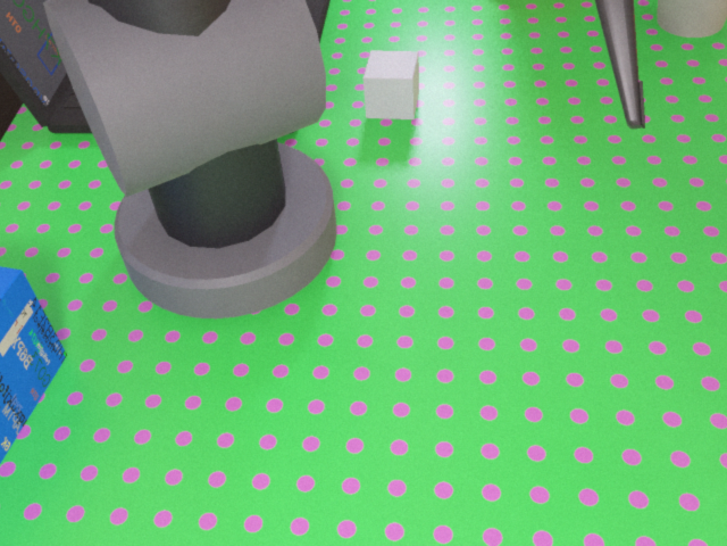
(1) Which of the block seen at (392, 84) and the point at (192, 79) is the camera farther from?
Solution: The block seen at (392, 84).
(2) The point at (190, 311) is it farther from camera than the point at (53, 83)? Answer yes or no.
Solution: No.
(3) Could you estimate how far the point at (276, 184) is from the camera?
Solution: About 50.1 centimetres.
